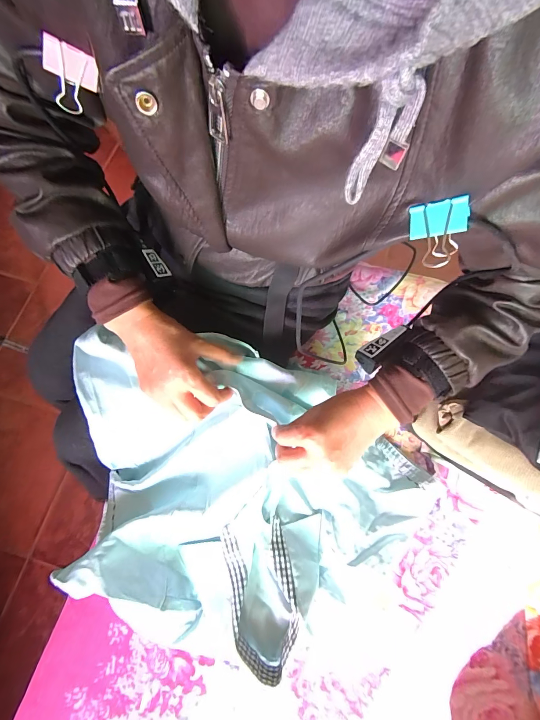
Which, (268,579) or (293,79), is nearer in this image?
(293,79)

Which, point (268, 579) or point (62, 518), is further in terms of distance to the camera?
point (62, 518)

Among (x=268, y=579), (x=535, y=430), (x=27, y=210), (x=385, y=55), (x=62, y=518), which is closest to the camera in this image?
(x=385, y=55)

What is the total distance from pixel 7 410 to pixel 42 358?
0.682 metres

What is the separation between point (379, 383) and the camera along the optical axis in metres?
0.332

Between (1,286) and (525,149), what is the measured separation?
1.358 meters

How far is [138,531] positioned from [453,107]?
1.668 ft

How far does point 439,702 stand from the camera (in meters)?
0.405

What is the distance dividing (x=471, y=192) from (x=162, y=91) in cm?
17.8

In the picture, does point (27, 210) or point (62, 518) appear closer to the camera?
point (27, 210)

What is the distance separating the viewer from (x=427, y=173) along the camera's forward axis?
0.185 meters

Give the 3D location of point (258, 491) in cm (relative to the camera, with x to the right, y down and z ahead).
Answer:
(-1.6, 17.7, 42.0)

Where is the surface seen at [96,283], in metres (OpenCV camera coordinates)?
(-0.178, -0.078, 0.319)

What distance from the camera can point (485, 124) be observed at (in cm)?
14.6

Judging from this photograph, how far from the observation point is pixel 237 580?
0.417 metres

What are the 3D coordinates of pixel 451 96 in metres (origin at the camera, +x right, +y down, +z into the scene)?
(0.088, -0.128, 0.152)

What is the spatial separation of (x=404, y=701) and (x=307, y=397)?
41.1 centimetres

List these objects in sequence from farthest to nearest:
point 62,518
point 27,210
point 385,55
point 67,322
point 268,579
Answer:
point 62,518 → point 67,322 → point 268,579 → point 27,210 → point 385,55

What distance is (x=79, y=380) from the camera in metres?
0.444

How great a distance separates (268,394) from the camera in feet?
1.369

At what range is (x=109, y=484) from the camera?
1.546 ft

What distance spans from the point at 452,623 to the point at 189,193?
611mm

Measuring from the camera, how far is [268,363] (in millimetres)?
416
